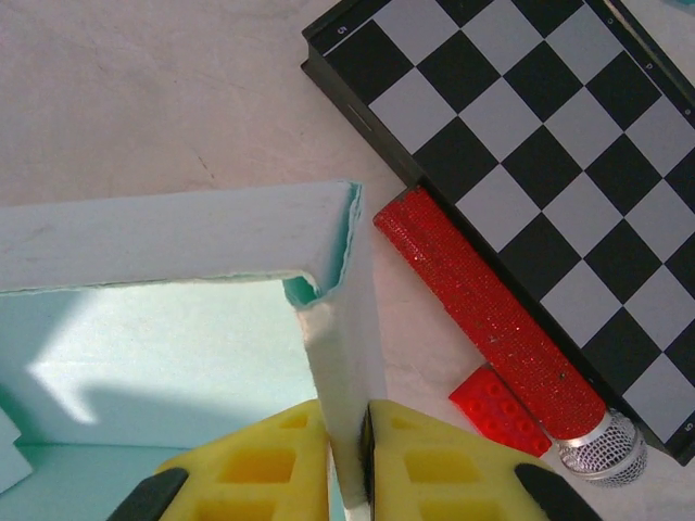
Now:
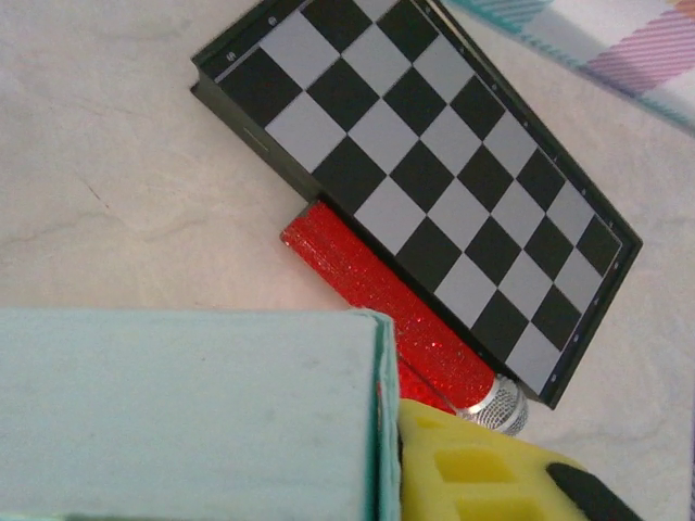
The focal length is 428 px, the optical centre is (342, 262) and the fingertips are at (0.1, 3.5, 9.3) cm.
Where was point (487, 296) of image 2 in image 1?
[607, 314]
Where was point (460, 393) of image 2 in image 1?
[560, 421]
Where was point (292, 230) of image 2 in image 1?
[386, 214]
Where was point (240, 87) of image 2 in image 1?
[348, 62]
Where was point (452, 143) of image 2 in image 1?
[584, 131]
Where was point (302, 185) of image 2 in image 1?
[403, 168]
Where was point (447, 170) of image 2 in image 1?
[574, 162]
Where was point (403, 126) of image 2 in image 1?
[525, 109]
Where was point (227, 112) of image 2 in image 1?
[332, 88]
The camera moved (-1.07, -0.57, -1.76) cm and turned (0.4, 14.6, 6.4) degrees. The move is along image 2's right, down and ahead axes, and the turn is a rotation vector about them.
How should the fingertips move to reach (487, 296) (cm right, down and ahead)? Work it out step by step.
Match in image 1: (607, 314)
Lens distortion: small
Corrected for the turn = (607, 314) rotated by (-0.4, -14.6, -6.4) degrees = (478, 290)
Parallax in x = 478 - 487 = -9 px, too small to triangulate
Depth ≈ 31.6 cm
Right of the camera = (x - centre x) × depth / focal length = (487 - 342) × 31.6 / 428 = 10.7 cm
Down from the camera = (y - centre y) × depth / focal length = (296 - 262) × 31.6 / 428 = 2.5 cm
From the fingertips = (right, down, depth) - fingertips = (10.7, 2.5, 31.6) - (0.1, 3.5, 9.3) = (10.6, -1.0, 22.3) cm
Between the fingers? no
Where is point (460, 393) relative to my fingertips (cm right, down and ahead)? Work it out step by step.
Match in image 1: (560, 421)
Lens distortion: small, but the shift is too small to rely on once the turn is undone
Depth ≈ 30.7 cm
Right of the camera ≈ 8.6 cm
Down from the camera ≈ 9.5 cm
From the fingertips = (right, down, depth) - fingertips = (8.6, 9.5, 30.7) - (0.1, 3.5, 9.3) = (8.5, 6.0, 21.4) cm
Between the fingers? no
